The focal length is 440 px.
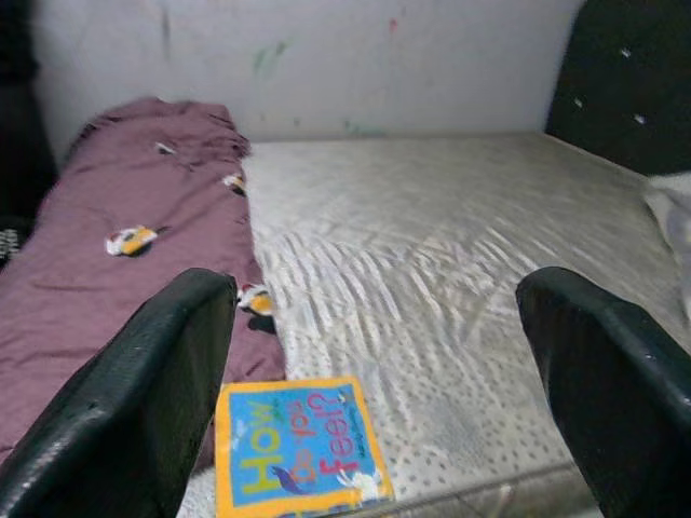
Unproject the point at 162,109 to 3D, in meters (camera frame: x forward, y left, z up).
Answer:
(1.314, 0.547, 0.433)

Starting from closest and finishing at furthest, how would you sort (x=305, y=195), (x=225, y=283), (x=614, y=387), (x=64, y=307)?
(x=614, y=387) < (x=225, y=283) < (x=64, y=307) < (x=305, y=195)

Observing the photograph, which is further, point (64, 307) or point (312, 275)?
point (312, 275)

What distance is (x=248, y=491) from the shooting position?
432mm

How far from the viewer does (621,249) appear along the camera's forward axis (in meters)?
0.948

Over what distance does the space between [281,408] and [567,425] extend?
1.547 ft

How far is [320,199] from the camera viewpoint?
3.624 ft

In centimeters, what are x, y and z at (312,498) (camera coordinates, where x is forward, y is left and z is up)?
(43.8, 3.3, -24.3)

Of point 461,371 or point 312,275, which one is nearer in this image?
point 461,371

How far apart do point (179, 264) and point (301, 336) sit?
27.4cm

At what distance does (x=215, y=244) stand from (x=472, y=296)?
48.2 cm

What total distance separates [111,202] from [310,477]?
0.780 meters

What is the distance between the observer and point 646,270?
87.9 centimetres

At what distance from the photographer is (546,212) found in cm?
111.0

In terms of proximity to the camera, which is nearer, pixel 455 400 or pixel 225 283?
pixel 225 283

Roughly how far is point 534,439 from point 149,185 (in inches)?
36.98

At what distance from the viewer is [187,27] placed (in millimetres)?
1288

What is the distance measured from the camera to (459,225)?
1014mm

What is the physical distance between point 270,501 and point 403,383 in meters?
0.230

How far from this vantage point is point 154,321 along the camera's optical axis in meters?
0.071

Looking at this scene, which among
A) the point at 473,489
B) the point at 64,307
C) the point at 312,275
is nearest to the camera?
the point at 473,489

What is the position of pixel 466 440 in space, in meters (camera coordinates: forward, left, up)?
(0.517, -0.142, -0.219)

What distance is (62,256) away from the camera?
798 millimetres
